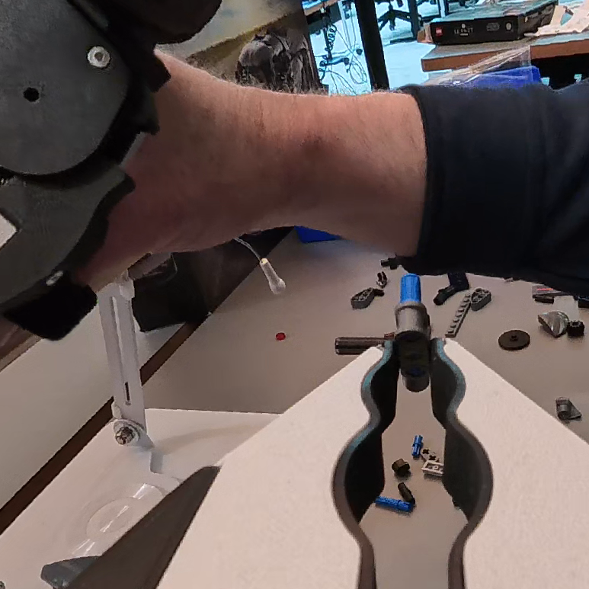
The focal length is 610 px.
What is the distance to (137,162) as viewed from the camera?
0.232 meters

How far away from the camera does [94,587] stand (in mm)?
76

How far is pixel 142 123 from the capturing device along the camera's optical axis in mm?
198

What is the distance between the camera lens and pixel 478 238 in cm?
27.9

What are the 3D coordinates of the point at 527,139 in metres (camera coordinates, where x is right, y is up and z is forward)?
(0.103, 0.066, 0.269)

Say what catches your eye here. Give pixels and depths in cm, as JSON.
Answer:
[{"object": "white table", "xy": [238, 360], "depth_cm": 54.2}, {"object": "blue pin", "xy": [411, 291], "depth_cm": 15.6}]

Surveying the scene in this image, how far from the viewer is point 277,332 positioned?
0.562 meters

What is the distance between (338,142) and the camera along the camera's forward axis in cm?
26.7

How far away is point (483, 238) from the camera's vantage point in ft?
0.919

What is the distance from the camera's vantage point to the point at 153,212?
0.240 m
